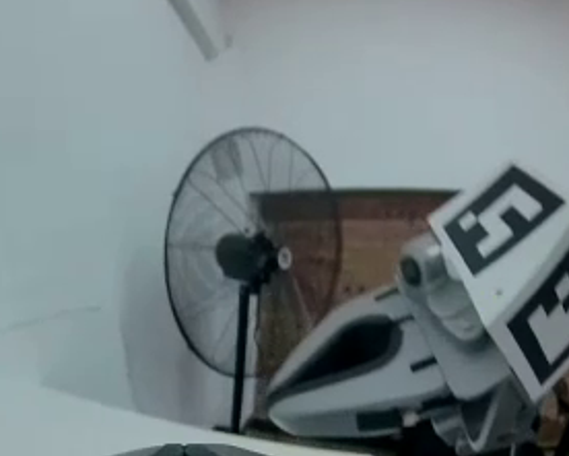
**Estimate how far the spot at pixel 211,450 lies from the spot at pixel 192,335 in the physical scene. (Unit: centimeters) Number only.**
73.5

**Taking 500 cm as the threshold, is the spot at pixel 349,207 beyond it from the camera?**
No

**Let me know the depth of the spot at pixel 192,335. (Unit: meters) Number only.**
0.762

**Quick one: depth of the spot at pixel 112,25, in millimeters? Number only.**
762

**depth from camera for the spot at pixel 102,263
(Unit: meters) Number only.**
0.663

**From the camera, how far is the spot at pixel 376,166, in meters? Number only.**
1.713

